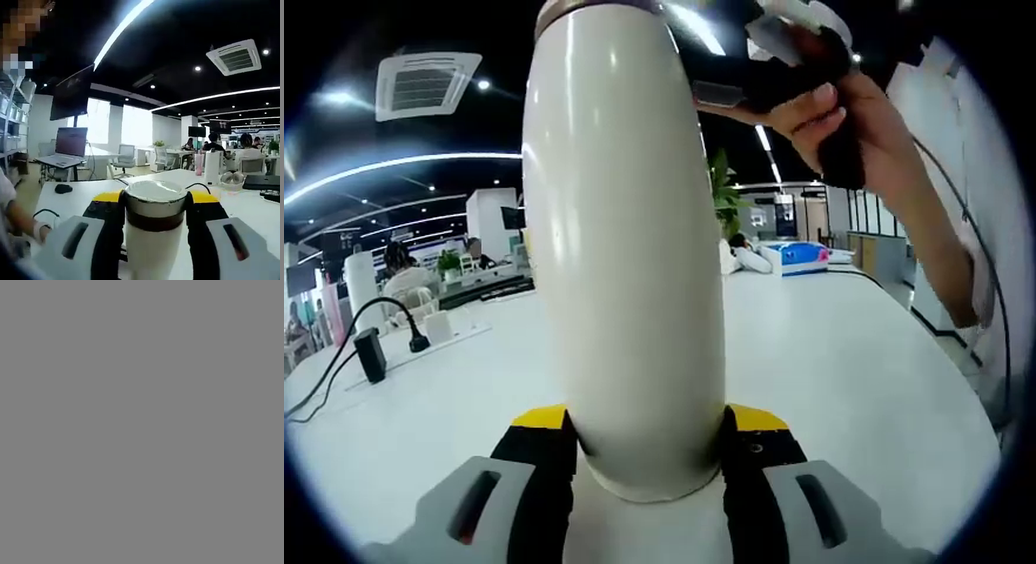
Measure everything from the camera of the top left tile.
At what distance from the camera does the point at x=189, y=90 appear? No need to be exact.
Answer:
364 centimeters.
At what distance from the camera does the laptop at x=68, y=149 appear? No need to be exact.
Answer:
84 centimeters.
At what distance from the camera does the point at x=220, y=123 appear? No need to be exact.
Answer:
246 centimeters.
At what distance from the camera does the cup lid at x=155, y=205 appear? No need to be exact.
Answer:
8 centimeters.
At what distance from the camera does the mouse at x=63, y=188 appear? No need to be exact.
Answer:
49 centimeters.
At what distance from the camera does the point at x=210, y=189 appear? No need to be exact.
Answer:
58 centimeters.
